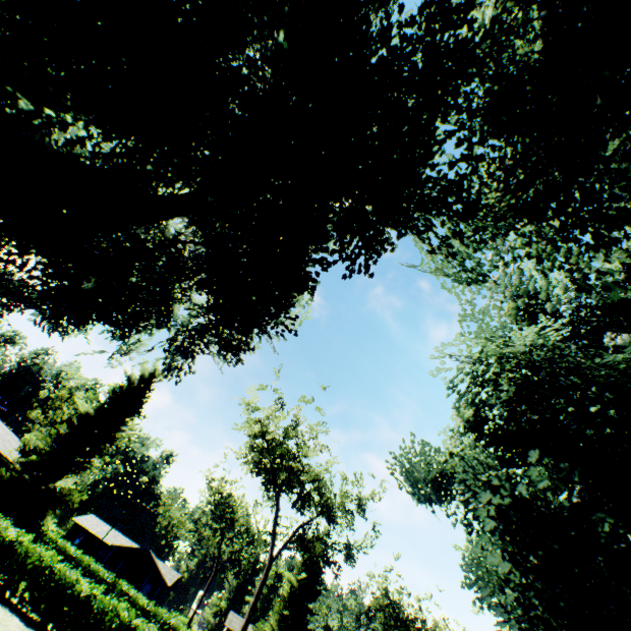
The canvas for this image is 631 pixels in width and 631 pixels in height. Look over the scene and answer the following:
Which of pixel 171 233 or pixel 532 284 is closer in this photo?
pixel 532 284

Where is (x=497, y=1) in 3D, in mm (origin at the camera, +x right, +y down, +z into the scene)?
(6695, -11569, 12017)

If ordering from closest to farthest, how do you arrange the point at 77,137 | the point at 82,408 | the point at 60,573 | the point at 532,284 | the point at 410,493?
the point at 77,137
the point at 532,284
the point at 60,573
the point at 410,493
the point at 82,408

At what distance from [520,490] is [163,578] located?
63.0m

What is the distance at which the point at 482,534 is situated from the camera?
12.9m

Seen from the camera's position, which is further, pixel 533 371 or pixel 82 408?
pixel 82 408

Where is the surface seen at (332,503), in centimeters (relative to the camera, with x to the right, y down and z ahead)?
(185, 2083, 3608)

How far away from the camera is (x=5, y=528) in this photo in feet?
50.9

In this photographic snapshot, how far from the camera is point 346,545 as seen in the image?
29.0 m

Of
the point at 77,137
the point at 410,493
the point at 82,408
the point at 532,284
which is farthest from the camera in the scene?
the point at 82,408

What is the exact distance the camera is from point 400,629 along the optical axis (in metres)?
48.5

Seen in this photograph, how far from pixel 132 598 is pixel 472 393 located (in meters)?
39.4

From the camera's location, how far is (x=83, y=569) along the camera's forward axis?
1323 inches

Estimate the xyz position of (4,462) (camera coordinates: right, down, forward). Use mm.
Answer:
(-28872, 13671, 30218)

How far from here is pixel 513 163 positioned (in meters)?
12.1

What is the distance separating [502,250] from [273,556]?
29.6 metres

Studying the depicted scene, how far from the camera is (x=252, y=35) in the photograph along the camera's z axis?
32.3 feet

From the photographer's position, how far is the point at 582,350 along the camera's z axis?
15.4m

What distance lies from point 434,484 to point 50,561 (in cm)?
1981

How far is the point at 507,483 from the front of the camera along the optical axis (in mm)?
12756

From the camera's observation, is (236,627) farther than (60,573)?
Yes

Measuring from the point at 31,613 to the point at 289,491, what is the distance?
877 inches

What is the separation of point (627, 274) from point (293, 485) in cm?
3076
